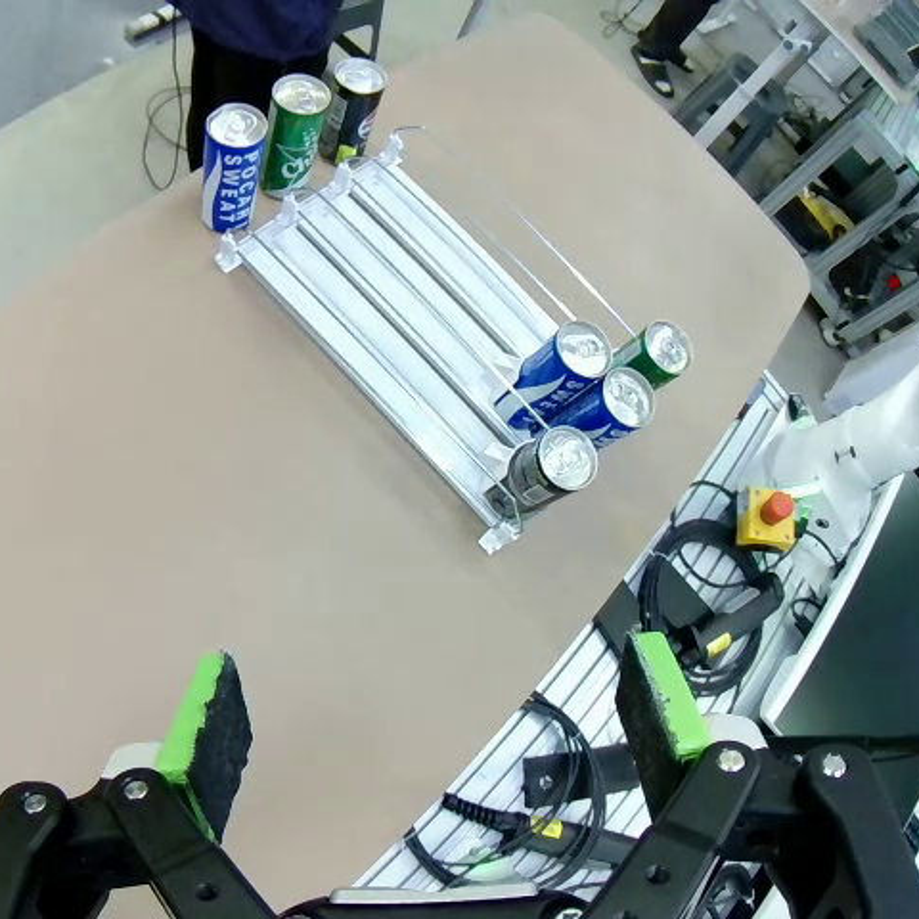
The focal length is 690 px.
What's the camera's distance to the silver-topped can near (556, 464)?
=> 52 cm
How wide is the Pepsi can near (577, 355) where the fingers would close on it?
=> 5 cm
